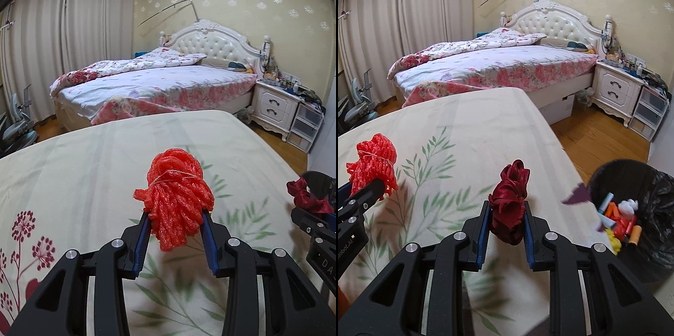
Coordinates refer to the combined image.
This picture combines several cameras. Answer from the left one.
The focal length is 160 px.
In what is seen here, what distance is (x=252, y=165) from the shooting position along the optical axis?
0.720 feet

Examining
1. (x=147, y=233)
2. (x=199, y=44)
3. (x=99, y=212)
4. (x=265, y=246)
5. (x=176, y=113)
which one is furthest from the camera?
(x=199, y=44)

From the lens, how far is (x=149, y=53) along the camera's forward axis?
1.944m

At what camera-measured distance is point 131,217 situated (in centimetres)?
16.2

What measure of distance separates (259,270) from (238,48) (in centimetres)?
230.9

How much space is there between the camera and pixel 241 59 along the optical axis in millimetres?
1516

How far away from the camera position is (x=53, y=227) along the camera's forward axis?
0.478 ft

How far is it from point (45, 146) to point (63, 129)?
181.8 cm

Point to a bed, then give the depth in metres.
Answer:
[160, 90], 0.612 metres

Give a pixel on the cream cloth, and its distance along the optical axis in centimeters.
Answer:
[82,181], 20.4 centimeters

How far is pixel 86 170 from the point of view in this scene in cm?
22.0

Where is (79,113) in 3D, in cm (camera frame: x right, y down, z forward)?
(-45.6, -27.7, 68.4)

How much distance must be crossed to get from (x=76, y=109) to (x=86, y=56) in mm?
2138

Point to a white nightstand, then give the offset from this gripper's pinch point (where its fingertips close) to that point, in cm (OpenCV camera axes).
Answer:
(274, 109), offset (112.5, -69.2, 121.2)

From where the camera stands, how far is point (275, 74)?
1.315m

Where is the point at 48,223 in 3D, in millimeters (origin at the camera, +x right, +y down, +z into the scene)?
(-152, 67, 149)

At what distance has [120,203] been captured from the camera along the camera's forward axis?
17.6cm

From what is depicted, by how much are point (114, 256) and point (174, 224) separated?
4.5 centimetres

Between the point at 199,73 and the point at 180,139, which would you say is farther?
the point at 199,73

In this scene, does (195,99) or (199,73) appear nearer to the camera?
(195,99)
